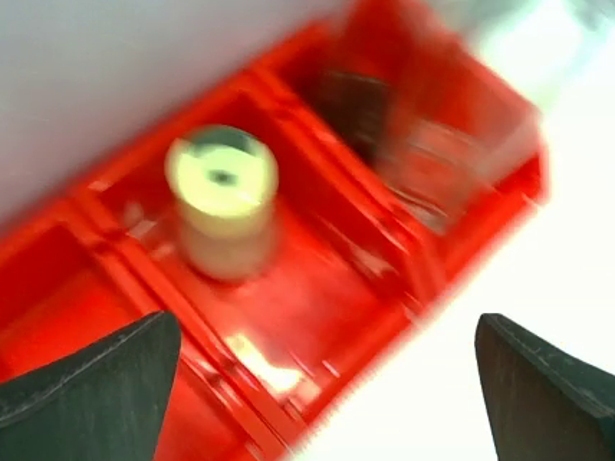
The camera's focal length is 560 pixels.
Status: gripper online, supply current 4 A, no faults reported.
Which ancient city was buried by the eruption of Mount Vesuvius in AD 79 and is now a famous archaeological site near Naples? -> The city was Pompeii.
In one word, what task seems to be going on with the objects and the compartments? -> Sorting
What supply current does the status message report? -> 4 A
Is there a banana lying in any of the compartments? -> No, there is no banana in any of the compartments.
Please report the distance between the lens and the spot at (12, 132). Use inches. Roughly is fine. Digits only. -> 10
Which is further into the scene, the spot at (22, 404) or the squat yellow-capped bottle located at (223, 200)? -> squat yellow-capped bottle located at (223, 200)
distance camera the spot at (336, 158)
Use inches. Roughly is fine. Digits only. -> 12
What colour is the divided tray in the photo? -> Bright red
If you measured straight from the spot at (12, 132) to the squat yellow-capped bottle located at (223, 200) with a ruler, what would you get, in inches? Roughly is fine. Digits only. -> 4
